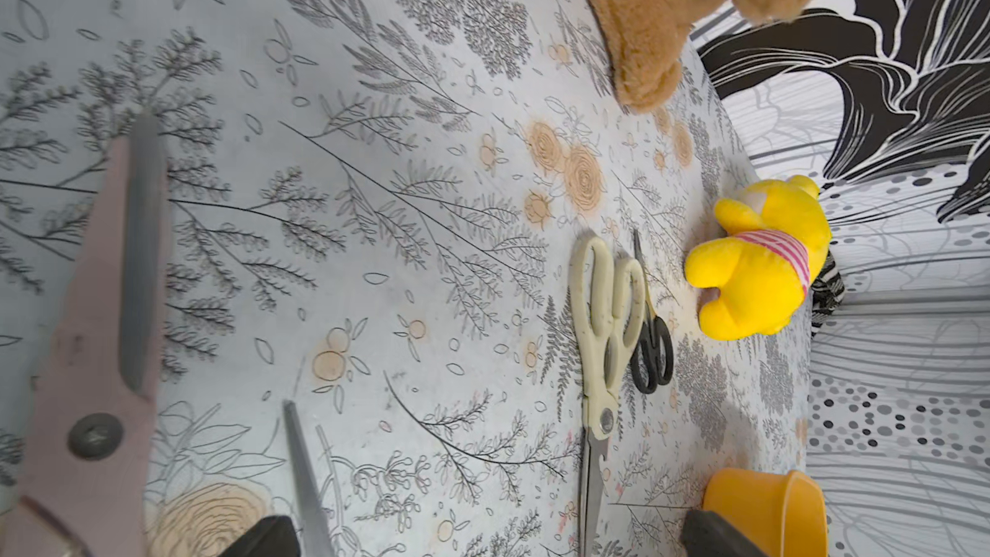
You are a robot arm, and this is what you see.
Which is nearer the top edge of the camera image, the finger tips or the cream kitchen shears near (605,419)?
The cream kitchen shears near (605,419) is closer to the top edge than the finger tips.
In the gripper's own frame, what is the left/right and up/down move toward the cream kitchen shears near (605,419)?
Move 8.1 centimetres to the right and 10.4 centimetres down.
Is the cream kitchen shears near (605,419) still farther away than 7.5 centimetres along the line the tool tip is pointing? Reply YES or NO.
YES.
